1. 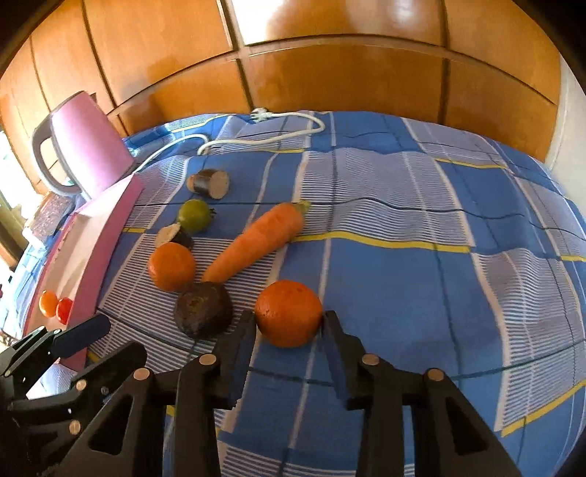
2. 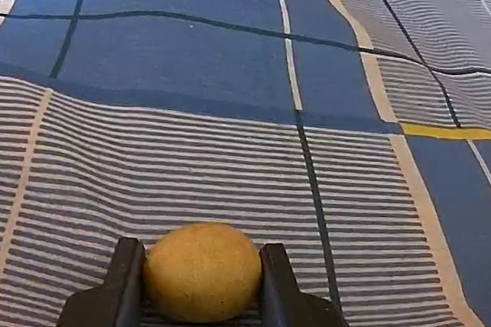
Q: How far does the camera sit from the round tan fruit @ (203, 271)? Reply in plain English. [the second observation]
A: The depth is 0.104 m.
